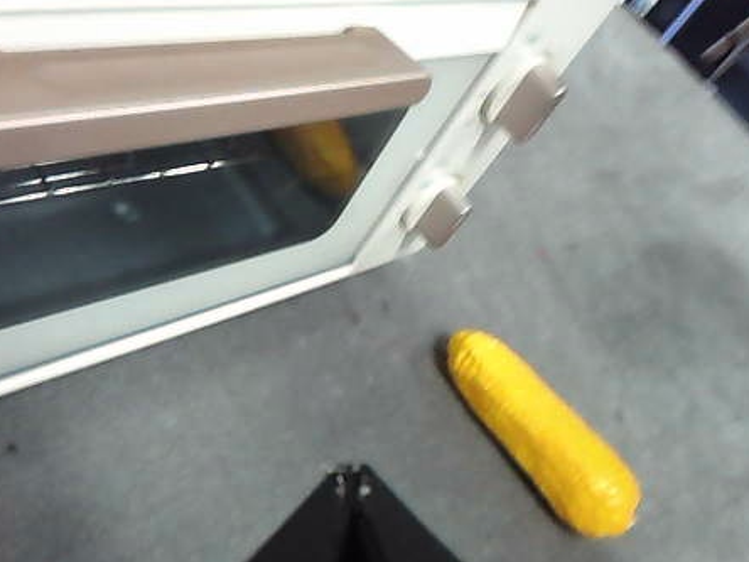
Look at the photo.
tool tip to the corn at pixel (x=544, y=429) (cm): 29.5
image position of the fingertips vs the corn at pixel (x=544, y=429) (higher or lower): lower
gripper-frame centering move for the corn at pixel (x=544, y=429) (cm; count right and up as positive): (9.9, -11.5)
